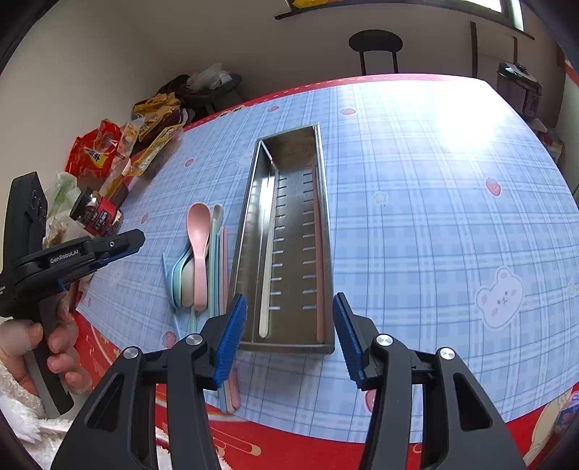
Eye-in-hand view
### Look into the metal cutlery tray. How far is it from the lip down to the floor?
about 4.0 cm

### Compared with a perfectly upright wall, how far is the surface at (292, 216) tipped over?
about 89°

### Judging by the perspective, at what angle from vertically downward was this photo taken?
about 36°

